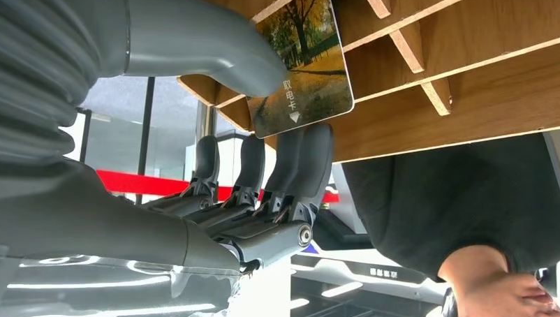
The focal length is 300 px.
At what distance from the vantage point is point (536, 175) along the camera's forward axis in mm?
557

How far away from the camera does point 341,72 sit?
0.108m

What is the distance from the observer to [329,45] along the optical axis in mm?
108

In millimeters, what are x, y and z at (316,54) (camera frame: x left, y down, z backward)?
(-14, -39, -113)

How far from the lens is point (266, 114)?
13.7 cm

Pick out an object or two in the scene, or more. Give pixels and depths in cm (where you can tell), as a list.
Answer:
- card (307, 63): 11.6 cm
- wooden slotted rack (473, 54)

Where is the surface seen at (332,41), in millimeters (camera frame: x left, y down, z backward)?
(-19, -42, -107)

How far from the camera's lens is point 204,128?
90.0 centimetres

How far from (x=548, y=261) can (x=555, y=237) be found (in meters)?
0.046

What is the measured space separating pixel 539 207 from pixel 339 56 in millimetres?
651

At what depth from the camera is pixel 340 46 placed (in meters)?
0.106

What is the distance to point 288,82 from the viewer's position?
0.125 m

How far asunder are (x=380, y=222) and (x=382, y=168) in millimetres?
123

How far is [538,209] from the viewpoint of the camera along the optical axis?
0.550m
